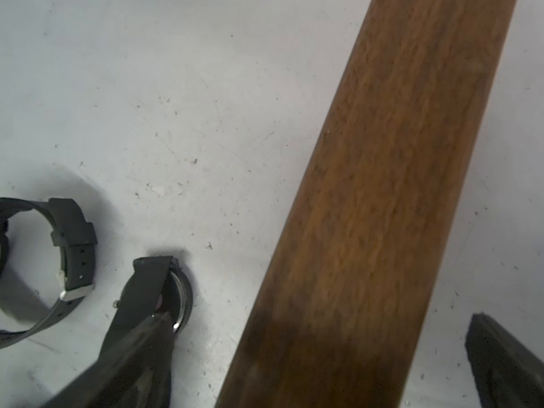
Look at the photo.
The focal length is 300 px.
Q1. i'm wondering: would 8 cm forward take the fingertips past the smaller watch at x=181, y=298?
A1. Yes.

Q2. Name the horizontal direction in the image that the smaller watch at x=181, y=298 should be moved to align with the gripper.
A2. Right.

